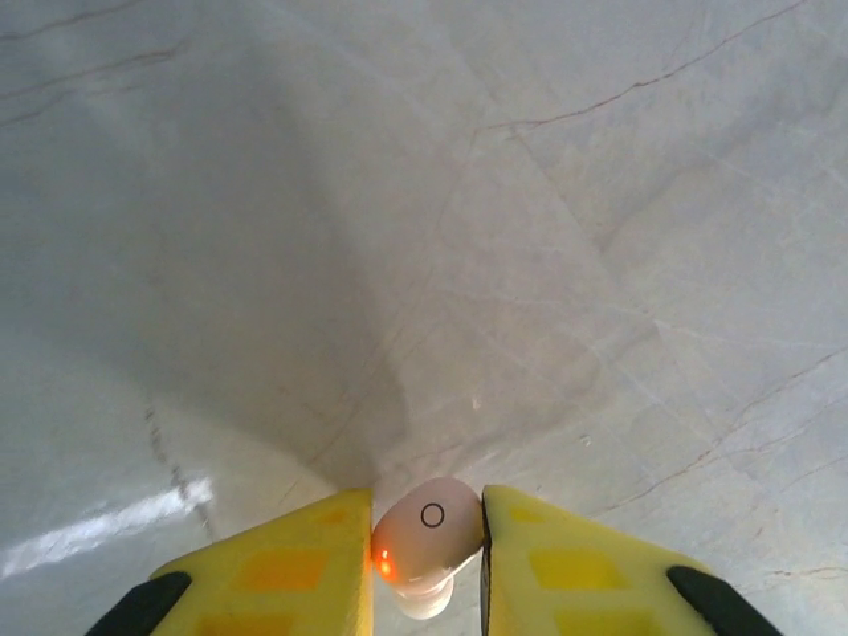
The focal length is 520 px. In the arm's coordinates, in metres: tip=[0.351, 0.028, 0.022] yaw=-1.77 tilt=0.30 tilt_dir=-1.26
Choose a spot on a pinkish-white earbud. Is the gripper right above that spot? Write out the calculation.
Pinkish-white earbud: at (431, 524)
Going straight down, the gripper lands at: (426, 516)
Offset right in the image ≈ -0.001 m
Offset up in the image ≈ 0.003 m
Image right, in the arm's axes = (cos(yaw), sin(yaw)) = (cos(-1.77), sin(-1.77)) = (-0.198, -0.980)
Image up, in the arm's axes = (-sin(yaw), cos(yaw)) = (0.980, -0.198)
Move = offset right * image right + offset up * image up = -0.001 * (-0.198, -0.980) + 0.003 * (0.980, -0.198) = (0.003, 0.000) m
New position = tip + move = (0.351, 0.028) + (0.003, 0.000) = (0.354, 0.028) m
Length of the move = sqrt(0.003^2 + 0.000^2) = 0.003 m
Lined up (within 0.02 m)? 0.003 < 0.02, so yes
